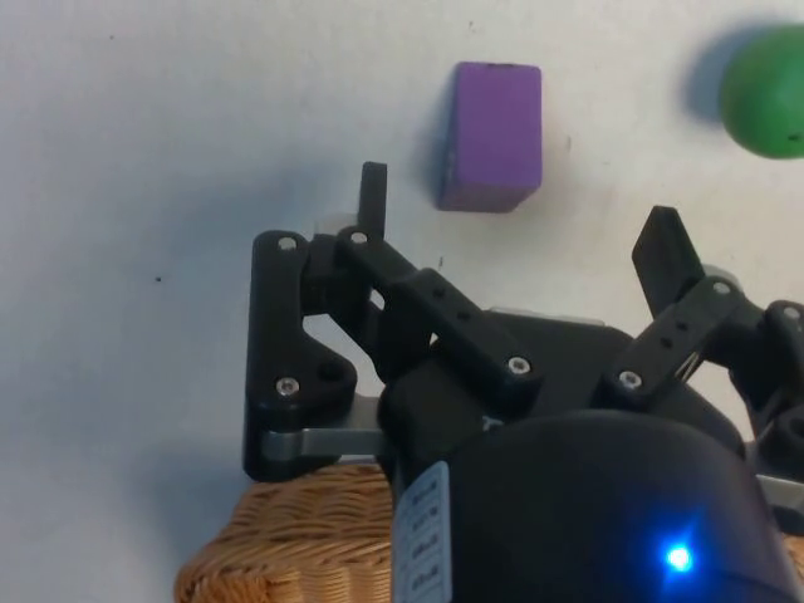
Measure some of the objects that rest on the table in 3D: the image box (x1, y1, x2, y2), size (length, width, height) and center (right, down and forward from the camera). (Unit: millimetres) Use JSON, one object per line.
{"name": "purple block", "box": [440, 63, 543, 212], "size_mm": [51, 29, 33], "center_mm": [30, -51, 261]}

